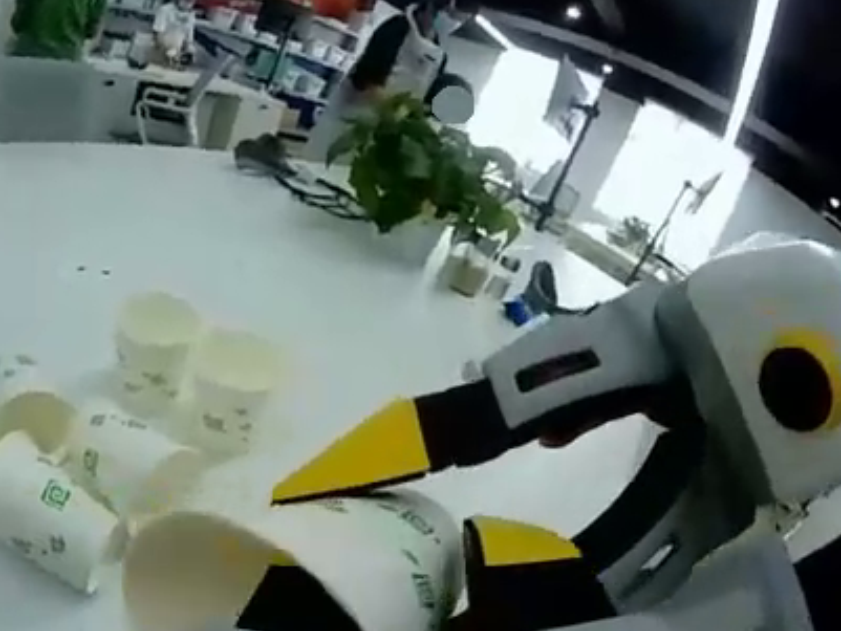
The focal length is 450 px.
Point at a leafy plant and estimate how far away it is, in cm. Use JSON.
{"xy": [414, 168], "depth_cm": 72.3}
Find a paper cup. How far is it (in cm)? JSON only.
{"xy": [87, 533], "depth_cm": 16.4}
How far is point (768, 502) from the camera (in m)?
0.091
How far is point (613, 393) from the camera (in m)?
0.120
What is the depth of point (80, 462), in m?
0.205
